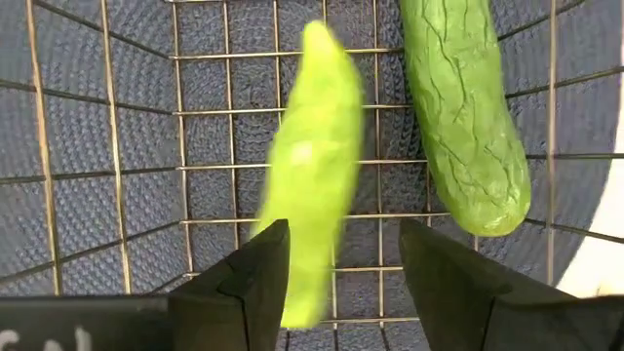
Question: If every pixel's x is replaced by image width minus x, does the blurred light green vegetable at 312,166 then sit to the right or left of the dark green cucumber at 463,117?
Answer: right

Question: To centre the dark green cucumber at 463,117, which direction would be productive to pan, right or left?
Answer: right

